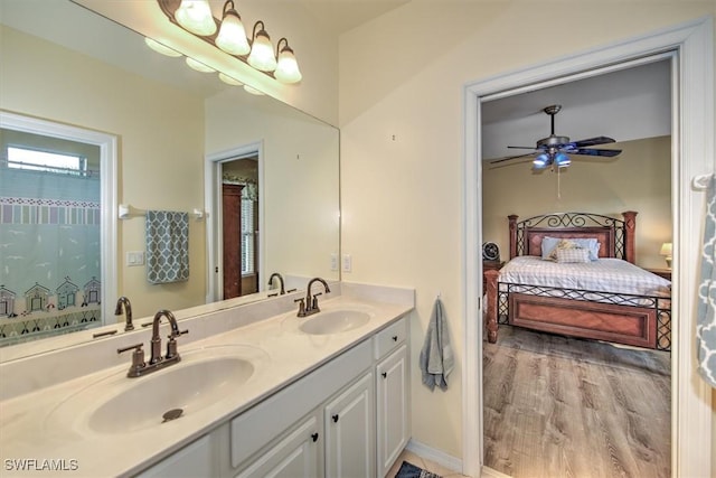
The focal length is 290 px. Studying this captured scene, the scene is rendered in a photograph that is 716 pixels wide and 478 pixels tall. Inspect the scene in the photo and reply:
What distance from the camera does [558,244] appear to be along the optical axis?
4.95 m

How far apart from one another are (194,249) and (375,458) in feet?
4.47

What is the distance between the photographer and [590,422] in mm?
2107

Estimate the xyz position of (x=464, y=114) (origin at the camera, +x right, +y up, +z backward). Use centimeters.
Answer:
(59, 69, -162)

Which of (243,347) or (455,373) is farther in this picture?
(455,373)

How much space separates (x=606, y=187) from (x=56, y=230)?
21.3 feet

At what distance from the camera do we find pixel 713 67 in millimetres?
1106

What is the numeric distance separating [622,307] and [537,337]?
3.24 feet

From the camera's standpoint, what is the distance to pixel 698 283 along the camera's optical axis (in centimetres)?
114

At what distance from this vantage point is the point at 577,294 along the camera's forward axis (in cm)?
339

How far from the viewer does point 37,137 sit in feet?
3.11

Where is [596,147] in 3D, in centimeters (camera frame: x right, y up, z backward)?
(369, 142, -450)

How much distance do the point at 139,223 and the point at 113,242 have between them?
115 mm

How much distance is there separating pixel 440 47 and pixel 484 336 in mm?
3311

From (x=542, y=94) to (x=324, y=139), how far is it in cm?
214

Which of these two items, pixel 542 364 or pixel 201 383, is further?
pixel 542 364

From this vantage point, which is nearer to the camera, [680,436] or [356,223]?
[680,436]

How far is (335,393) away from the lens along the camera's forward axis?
1.20 m

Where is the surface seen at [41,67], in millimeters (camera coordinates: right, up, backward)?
(-1034, 560, -953)

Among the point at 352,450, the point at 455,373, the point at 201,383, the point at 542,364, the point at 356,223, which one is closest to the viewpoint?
the point at 201,383

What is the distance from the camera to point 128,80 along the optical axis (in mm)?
1153

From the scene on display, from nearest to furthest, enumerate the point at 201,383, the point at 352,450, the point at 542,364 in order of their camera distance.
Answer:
the point at 201,383, the point at 352,450, the point at 542,364

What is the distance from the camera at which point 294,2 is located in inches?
67.2
